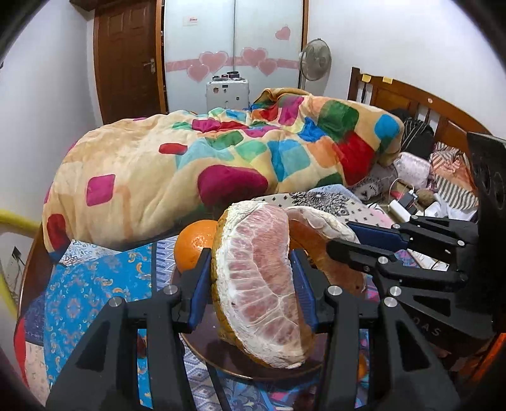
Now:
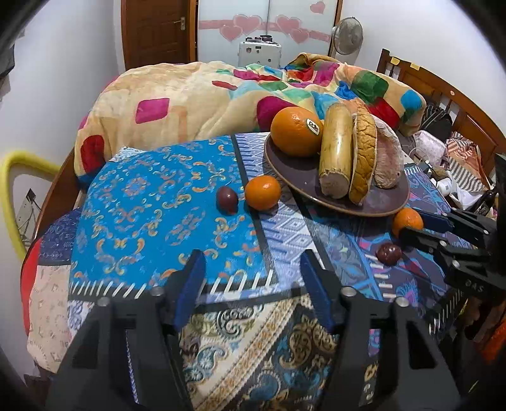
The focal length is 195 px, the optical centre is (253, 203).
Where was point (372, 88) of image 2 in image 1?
[341, 121]
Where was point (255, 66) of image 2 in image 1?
[217, 112]
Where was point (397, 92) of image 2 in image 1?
[369, 120]
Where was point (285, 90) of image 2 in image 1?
[240, 144]
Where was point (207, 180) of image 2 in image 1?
hidden
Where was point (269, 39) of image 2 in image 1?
[236, 75]
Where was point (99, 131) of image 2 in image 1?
[59, 209]
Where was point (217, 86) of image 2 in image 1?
[163, 153]
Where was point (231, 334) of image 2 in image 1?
out of view
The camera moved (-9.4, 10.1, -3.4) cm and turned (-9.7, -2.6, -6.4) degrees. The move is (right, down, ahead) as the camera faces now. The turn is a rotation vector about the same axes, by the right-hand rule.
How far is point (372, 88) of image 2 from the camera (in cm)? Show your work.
Same point in image 1: (341, 121)
Lens distortion: too large to triangulate
Depth ≈ 53.6 cm
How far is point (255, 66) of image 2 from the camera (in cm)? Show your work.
Same point in image 1: (217, 112)
Lens distortion: too large to triangulate
Depth ≈ 85.6 cm
